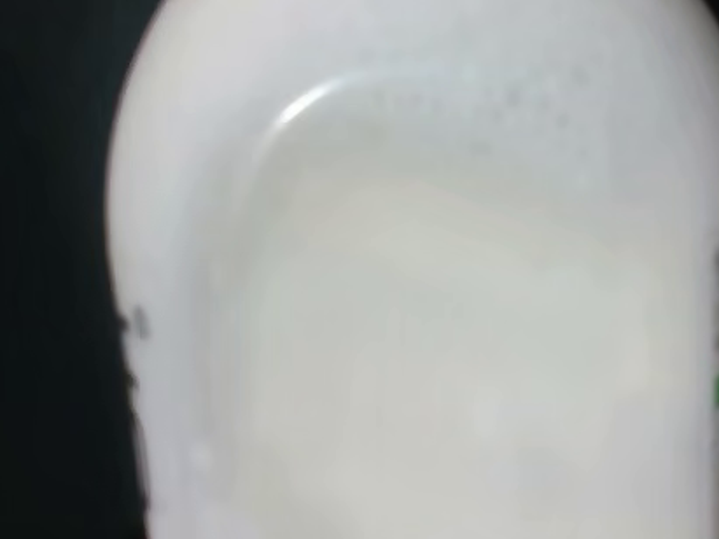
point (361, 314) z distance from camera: 8.3 cm.
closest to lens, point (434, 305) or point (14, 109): Point (434, 305).
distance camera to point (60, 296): 12.7 cm.
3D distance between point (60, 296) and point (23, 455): 2.0 cm.
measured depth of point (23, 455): 13.0 cm.
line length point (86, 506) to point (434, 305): 6.7 cm.
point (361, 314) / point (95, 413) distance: 5.7 cm.
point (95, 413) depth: 12.9 cm.
